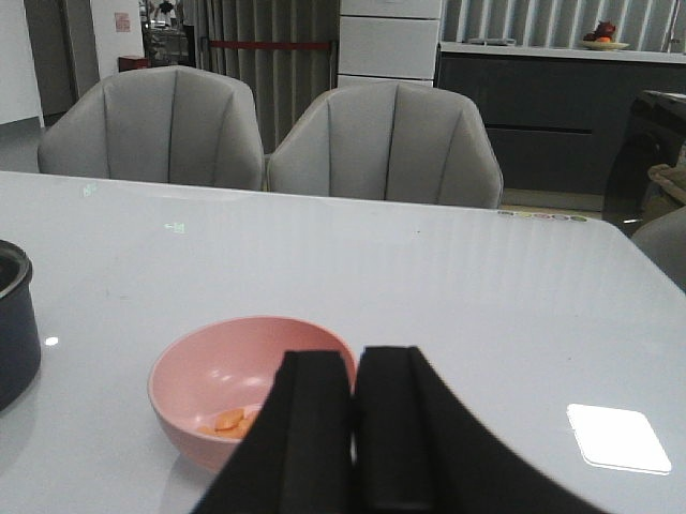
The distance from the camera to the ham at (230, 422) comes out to 37.6 centimeters.
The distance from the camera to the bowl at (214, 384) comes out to 39.5 centimeters.
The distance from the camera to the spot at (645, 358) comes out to 49.5 centimeters.
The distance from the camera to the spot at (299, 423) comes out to 8.5 centimeters.
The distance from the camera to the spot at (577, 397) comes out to 43.7 centimeters.
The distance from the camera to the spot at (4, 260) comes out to 44.1 centimeters.
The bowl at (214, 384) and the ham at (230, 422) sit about 3.3 centimeters from each other.
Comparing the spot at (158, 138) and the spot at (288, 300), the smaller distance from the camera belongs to the spot at (288, 300).
